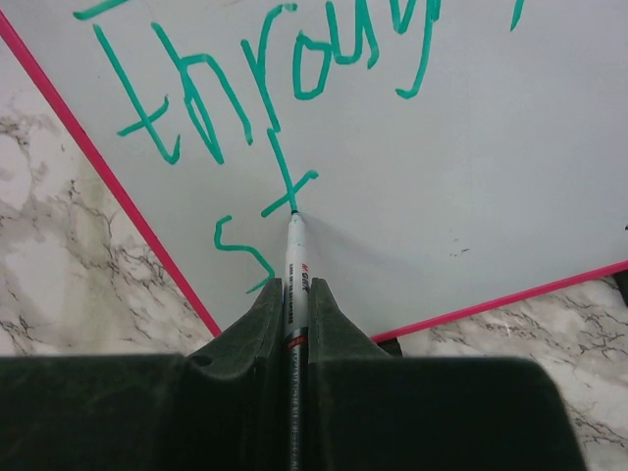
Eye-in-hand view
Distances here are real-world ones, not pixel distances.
> How far from point x=329, y=136 is point x=48, y=49?
Approx. 11.8 cm
> depth of point x=329, y=136
Approx. 17.2 cm
> Depth to point x=581, y=34, please.
Approx. 15.5 cm
> Give the depth of point x=50, y=91 relative to the camera.
Approx. 15.7 cm
> Given point x=578, y=273 and point x=12, y=291, return the one closer to the camera.
Point x=578, y=273
> Tell me how far into the scene point x=444, y=203 sits, measured from the camera.
Approx. 19.1 cm
